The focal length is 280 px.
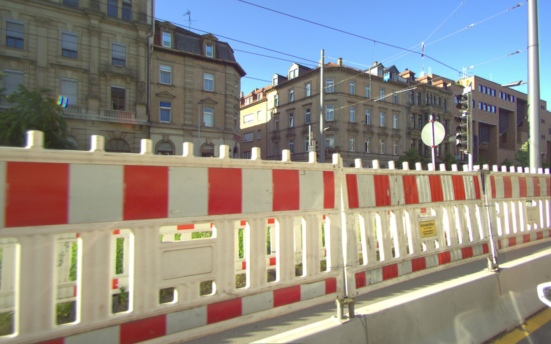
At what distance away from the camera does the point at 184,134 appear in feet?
89.3

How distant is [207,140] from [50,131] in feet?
40.9

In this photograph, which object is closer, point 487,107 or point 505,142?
point 487,107

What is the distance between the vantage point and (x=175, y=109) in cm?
2691

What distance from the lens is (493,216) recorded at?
3300 millimetres

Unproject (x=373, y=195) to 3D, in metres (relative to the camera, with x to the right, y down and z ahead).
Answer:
(0.78, 0.17, 2.29)

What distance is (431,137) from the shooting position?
281 inches

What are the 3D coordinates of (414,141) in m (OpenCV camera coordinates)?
(21.88, -4.98, 45.26)

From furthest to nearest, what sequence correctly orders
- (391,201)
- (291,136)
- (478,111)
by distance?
1. (478,111)
2. (291,136)
3. (391,201)

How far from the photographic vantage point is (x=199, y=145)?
28.0 metres

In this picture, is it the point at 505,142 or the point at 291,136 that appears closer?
the point at 291,136

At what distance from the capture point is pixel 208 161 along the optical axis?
28633 millimetres

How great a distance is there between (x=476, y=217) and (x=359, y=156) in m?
37.4

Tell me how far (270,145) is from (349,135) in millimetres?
12929

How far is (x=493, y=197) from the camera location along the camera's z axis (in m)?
3.29

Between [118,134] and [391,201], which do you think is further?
[118,134]

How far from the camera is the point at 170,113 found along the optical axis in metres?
26.7

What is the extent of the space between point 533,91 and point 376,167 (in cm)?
3209

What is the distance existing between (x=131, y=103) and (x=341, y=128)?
2491 centimetres

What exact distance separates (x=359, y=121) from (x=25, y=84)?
116 ft

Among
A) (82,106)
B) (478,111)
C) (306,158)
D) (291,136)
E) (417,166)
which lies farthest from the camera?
(478,111)

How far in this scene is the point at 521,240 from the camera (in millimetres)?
3578

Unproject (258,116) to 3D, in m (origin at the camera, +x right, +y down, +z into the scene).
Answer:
(-3.18, -9.56, 48.49)
